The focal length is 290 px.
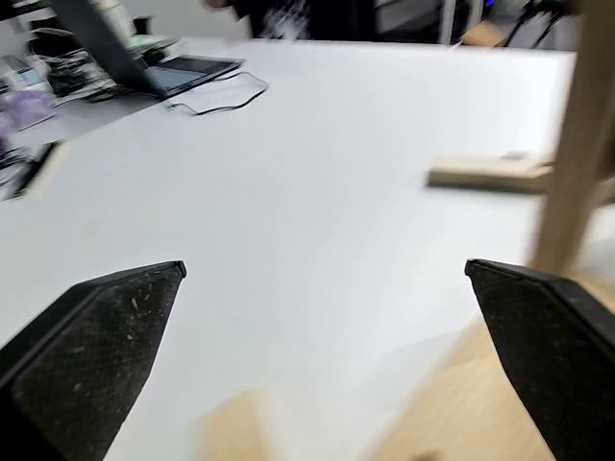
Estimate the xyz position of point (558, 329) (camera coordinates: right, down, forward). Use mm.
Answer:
(51, 17, 60)

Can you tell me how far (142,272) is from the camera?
8.0 centimetres

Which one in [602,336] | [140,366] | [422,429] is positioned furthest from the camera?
[422,429]

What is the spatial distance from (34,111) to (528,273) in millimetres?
1089

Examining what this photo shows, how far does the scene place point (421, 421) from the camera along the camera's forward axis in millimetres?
152

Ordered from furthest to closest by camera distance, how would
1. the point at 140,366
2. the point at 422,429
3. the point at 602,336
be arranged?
1. the point at 422,429
2. the point at 140,366
3. the point at 602,336

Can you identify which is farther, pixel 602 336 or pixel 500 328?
pixel 500 328

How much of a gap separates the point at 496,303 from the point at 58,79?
1.150m

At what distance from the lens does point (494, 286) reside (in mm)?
84

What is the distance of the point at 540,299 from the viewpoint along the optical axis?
6.5 cm

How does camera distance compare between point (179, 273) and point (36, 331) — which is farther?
point (179, 273)

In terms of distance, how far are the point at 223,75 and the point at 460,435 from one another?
0.823 meters

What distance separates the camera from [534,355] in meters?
0.068

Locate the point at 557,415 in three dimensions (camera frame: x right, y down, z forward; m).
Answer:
(0.052, 0.035, 0.061)

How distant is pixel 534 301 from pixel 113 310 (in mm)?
96

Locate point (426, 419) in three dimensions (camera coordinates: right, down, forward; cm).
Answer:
(5.8, 8.9, 15.2)

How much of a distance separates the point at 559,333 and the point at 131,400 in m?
0.099

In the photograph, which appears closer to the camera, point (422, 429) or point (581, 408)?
point (581, 408)

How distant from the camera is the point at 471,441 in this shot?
14.2 centimetres

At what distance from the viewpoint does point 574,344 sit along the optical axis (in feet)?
0.185

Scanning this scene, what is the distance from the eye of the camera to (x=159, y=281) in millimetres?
85

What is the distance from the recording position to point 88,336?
5.9cm
